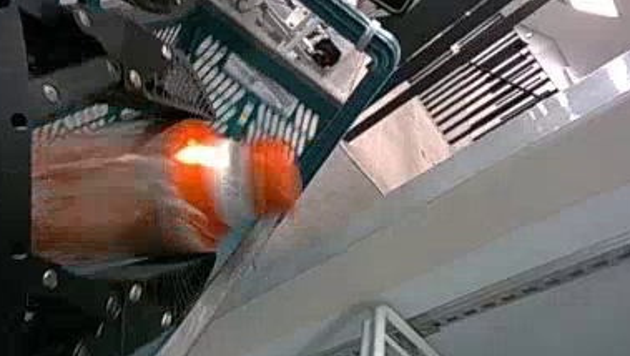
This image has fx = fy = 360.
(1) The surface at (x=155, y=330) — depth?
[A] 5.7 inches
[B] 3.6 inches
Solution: [A] 5.7 inches
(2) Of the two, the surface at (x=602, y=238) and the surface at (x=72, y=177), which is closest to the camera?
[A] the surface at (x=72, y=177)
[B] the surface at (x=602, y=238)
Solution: [A] the surface at (x=72, y=177)
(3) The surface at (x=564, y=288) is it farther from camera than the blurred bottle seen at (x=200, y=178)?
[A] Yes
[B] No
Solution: [A] Yes
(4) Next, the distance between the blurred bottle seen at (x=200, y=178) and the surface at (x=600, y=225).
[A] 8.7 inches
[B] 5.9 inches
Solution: [A] 8.7 inches
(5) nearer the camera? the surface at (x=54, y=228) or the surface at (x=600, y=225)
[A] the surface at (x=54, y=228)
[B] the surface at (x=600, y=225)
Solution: [A] the surface at (x=54, y=228)
